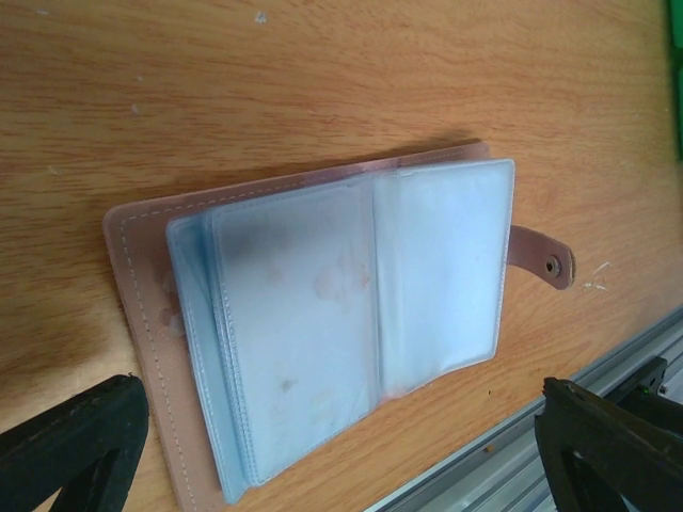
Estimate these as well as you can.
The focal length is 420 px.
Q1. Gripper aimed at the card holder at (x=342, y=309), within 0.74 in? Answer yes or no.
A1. yes

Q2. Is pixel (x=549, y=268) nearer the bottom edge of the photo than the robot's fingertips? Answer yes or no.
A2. No.

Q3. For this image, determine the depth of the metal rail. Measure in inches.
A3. Close to 14.2 in.

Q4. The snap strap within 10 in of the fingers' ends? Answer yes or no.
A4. yes

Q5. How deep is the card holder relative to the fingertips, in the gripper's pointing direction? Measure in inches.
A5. Approx. 1.9 in.

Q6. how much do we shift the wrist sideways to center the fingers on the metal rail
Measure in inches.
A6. 8.8 in to the right to line up with the metal rail.

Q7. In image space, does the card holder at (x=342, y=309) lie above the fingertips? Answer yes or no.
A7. Yes.

